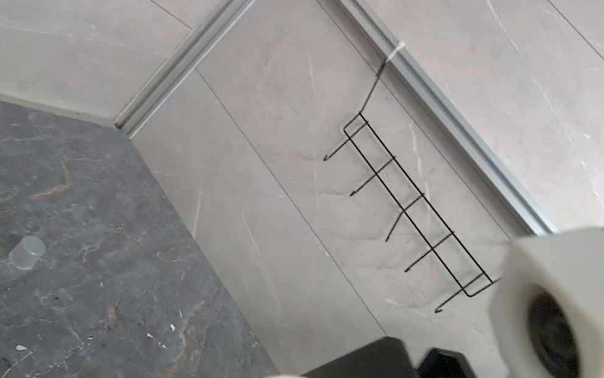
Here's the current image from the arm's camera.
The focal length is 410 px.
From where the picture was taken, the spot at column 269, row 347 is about 770 millimetres away.
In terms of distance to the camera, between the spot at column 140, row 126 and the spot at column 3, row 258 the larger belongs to the spot at column 140, row 126.
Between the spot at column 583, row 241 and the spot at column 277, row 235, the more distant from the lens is the spot at column 277, row 235.
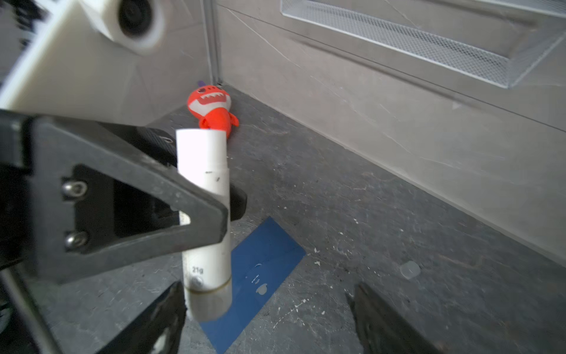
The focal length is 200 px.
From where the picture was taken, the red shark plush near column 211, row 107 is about 560 millimetres away.
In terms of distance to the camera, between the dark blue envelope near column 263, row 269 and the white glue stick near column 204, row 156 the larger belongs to the dark blue envelope.
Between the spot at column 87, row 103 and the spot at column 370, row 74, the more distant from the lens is the spot at column 370, row 74.
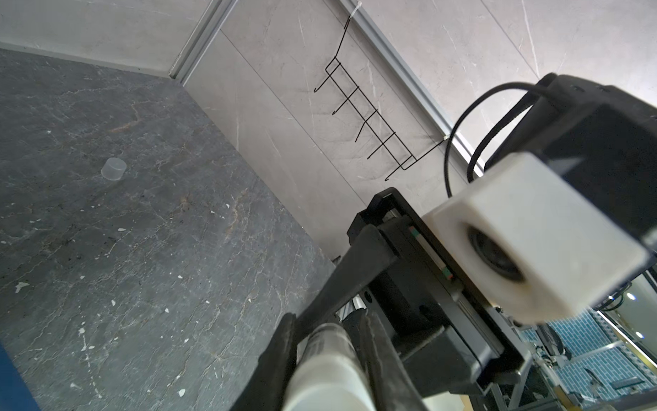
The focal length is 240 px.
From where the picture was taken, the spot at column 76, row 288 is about 289 millimetres away.
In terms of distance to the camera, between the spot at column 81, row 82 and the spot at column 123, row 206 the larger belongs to the spot at column 81, row 82.
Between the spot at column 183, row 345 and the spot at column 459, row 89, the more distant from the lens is the spot at column 459, row 89.
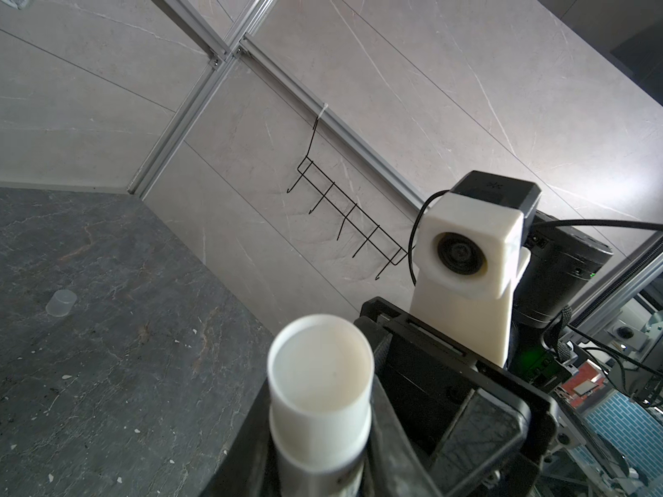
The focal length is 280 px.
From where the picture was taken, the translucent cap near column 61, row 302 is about 371 millimetres away.
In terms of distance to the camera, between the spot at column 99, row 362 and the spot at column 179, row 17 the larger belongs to the spot at column 179, row 17.
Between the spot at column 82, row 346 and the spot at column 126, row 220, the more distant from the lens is the spot at column 126, row 220.
